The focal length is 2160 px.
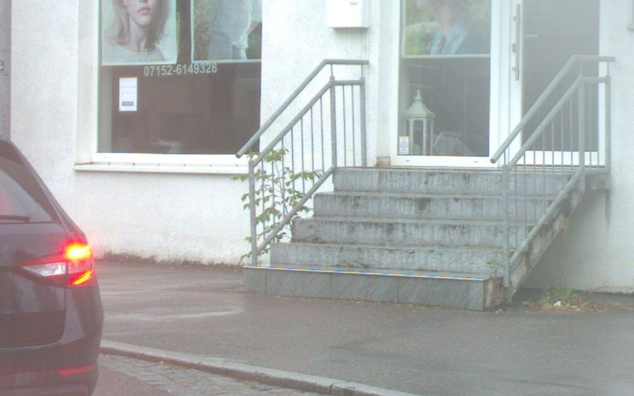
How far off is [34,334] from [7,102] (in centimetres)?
1570

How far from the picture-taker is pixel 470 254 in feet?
50.9

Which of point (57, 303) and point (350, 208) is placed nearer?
point (57, 303)

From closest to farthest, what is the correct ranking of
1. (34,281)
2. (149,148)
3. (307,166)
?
(34,281)
(307,166)
(149,148)

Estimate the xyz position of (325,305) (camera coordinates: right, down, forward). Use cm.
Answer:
(6, 77, 1569)

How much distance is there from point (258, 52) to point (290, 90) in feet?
2.39

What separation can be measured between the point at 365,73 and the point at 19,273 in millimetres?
9779

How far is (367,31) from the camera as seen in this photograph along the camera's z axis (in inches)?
699

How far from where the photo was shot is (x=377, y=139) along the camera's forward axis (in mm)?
17736

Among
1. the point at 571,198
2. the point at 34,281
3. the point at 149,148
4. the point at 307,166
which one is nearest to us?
the point at 34,281

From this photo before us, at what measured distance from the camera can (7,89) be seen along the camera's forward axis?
938 inches

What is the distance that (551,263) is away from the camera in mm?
15450

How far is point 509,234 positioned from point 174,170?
4.49m

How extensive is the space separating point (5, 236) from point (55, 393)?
2.06ft

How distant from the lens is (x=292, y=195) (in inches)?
720

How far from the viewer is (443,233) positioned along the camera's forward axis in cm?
1596

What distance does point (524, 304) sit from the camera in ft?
49.9

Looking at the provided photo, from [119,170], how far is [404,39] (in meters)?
3.18

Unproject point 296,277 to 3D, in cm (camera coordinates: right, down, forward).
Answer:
(-15, 59, 1609)

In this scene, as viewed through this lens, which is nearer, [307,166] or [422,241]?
[422,241]

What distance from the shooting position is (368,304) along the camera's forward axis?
15.5m

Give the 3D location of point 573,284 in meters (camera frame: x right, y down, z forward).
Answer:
(1.98, 0.67, 16.63)
